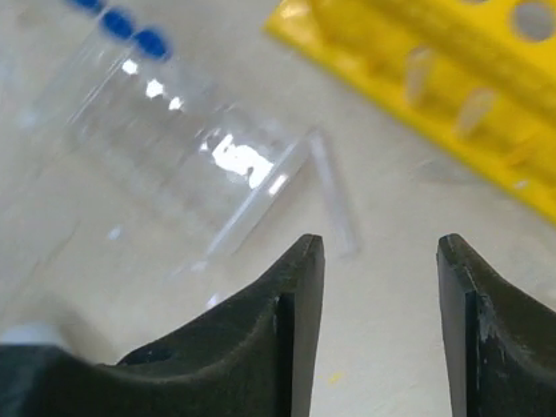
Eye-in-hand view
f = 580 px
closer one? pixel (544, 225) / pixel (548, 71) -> pixel (548, 71)
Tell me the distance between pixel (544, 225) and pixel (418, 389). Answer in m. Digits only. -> 0.119
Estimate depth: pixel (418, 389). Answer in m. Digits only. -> 0.323
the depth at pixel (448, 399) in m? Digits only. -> 0.319
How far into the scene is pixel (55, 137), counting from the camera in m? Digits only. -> 0.375
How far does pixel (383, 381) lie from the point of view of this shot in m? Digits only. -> 0.327
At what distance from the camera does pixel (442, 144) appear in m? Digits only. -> 0.318
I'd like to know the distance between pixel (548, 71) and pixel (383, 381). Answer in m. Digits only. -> 0.193
